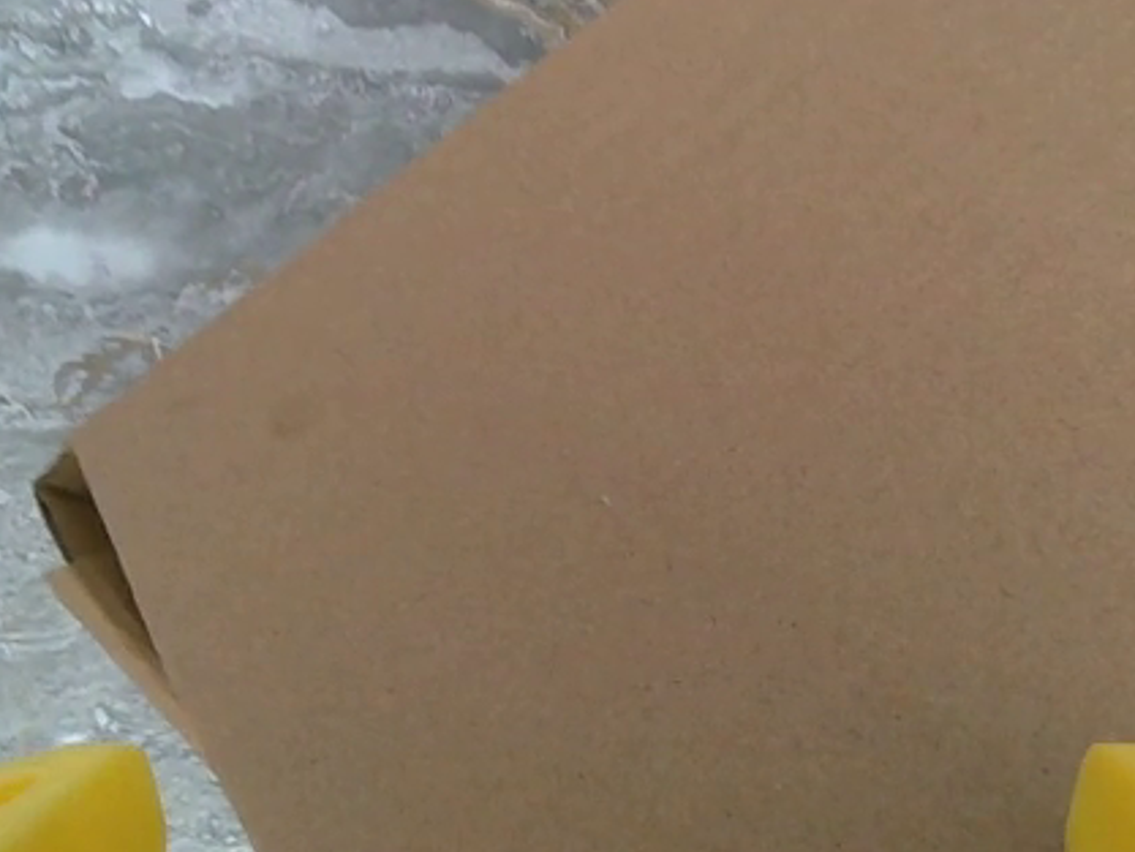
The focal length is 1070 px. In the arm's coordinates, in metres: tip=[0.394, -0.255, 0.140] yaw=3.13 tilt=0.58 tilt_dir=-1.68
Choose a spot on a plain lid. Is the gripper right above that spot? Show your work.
Plain lid: pixel (804, 428)
Going straight down, the gripper lands at: (595, 738)
Gap right in the picture ≈ 0.027 m
Gap up in the picture ≈ 0.038 m
Picture right, in the arm's axes = (cos(yaw), sin(yaw)) = (cos(3.13), sin(3.13)) = (-1.000, 0.012)
Picture up, in the arm's axes = (-sin(yaw), cos(yaw)) = (-0.012, -1.000)
Move = gap right × picture right + gap up × picture up = 0.027 × (-1.000, 0.012) + 0.038 × (-0.012, -1.000) = (-0.027, -0.038) m
New position = tip + move = (0.394, -0.255) + (-0.027, -0.038) = (0.367, -0.293) m
Distance to move = √((-0.027)² + (-0.038)²) = 0.047 m
Lined up (within 0.02 m)? 0.047 ≥ 0.02, so no
